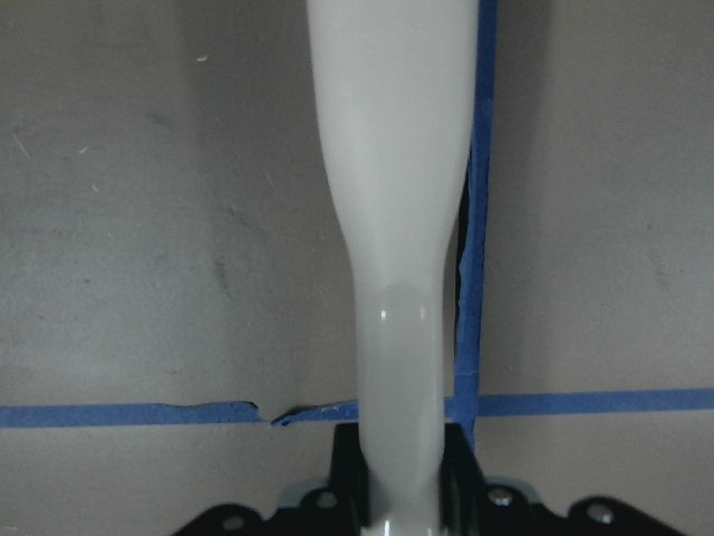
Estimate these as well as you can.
What is the distance between the camera and pixel (354, 92)? Give it in mm. Roughly is fine. Return JSON.
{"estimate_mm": 118}
Which sits in front relative to the camera, pixel (591, 479) or pixel (403, 218)? Return JSON.
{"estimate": "pixel (403, 218)"}
Say the depth of pixel (116, 415). Give it in mm. Roughly is fine. Return JSON.
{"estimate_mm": 209}
I want to know how far pixel (474, 290) is from the camera. Give it in mm. Roughly is fine. Return JSON.
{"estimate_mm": 195}
Has pixel (560, 486) got more than 400 mm of space between it and the camera? Return JSON.
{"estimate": false}
Report the depth value at pixel (232, 228). Give it in mm. Roughly is fine. Return JSON.
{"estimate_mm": 187}
Estimate the distance that separates pixel (354, 92) and pixel (560, 486). Give it in mm. Roughly is fine. Return JSON.
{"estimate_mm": 192}
